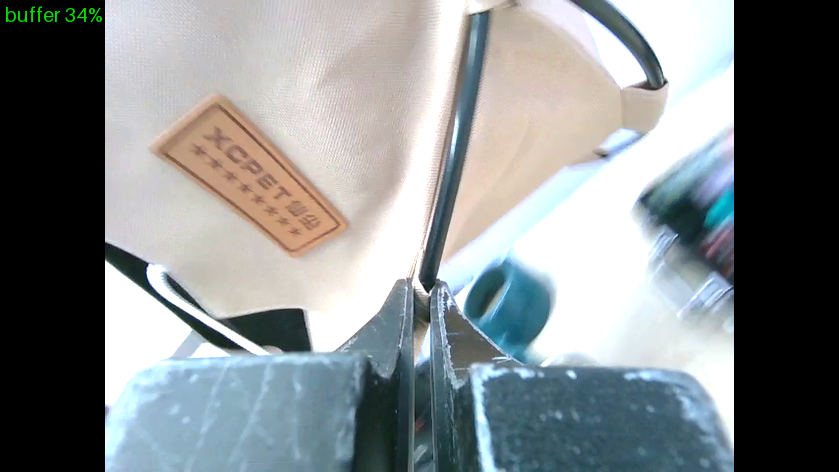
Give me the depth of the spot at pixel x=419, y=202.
0.151 metres

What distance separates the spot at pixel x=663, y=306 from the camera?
0.439 metres

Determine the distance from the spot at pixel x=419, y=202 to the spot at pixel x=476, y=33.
0.061 metres

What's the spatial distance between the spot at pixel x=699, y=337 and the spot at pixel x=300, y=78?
0.434 metres

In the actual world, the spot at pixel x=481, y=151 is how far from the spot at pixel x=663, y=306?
0.384 metres

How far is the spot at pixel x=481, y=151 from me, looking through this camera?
0.168 metres

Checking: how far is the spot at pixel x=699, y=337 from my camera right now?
0.388 metres

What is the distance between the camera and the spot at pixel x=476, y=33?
0.124 metres

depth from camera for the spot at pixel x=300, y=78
0.150 metres

